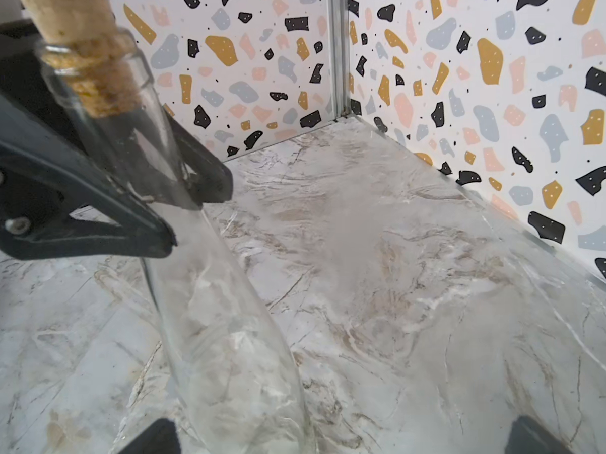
alignment offset from the gripper axis to the tan cork near x=77, y=30: Left 78 mm, up 95 mm
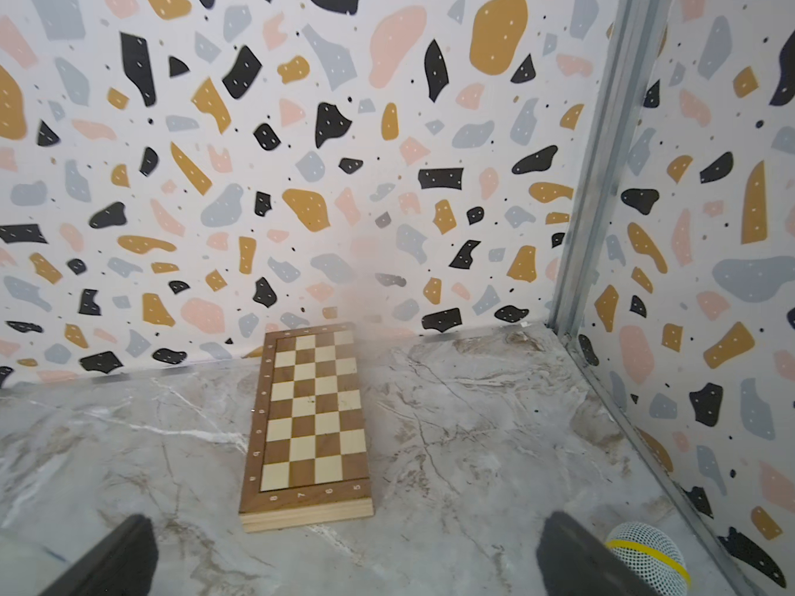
alignment offset from the gripper axis to the toy microphone: Right 206 mm, down 180 mm
